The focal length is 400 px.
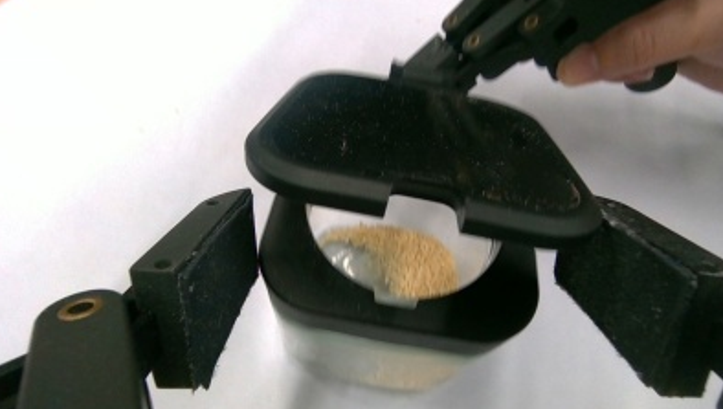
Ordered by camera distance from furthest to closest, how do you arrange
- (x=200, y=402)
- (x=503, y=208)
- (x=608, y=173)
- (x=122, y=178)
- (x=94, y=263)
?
(x=608, y=173) → (x=122, y=178) → (x=94, y=263) → (x=200, y=402) → (x=503, y=208)

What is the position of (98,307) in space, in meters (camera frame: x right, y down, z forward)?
(-0.042, 0.016, 0.064)

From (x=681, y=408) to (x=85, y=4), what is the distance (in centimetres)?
41.4

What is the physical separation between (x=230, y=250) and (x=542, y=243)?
63 mm

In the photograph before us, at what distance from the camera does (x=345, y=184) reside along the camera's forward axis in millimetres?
75

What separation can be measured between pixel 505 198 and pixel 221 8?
28.3 centimetres

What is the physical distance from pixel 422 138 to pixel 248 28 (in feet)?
0.770

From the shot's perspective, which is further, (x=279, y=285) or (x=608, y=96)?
(x=608, y=96)

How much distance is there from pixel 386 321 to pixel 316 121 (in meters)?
0.051

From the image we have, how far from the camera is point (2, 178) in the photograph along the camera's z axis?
0.198 meters

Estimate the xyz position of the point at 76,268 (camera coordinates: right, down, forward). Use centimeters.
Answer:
(-12.7, 2.9, 17.8)

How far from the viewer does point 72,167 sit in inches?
8.08

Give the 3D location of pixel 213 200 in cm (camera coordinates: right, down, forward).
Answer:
(-3.4, -0.1, 9.3)

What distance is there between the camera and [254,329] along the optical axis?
6.75 inches

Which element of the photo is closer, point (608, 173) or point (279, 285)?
point (279, 285)

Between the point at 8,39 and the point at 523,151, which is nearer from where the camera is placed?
the point at 523,151

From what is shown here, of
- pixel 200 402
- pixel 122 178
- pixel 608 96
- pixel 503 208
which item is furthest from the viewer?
pixel 608 96

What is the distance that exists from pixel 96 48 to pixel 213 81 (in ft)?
0.261

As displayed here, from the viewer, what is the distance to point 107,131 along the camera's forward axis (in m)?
0.220

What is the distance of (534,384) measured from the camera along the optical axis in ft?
0.563

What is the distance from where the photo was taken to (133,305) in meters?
0.069

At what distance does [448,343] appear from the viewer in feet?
0.325

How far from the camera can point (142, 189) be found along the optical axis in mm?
202
